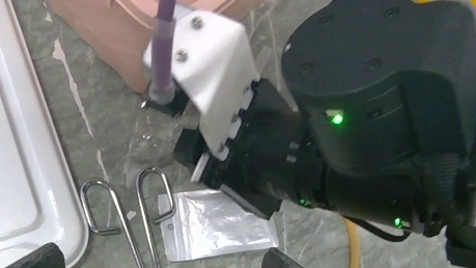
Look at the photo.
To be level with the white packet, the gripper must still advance 14.4 centimeters.
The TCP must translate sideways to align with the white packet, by 3.0 centimeters right.
